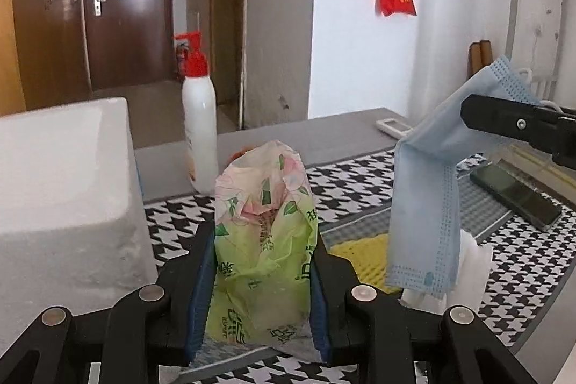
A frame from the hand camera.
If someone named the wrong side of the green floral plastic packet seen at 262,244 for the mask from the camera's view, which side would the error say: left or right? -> left
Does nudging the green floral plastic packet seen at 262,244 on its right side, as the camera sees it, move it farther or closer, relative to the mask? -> farther
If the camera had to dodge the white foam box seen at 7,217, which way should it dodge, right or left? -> right
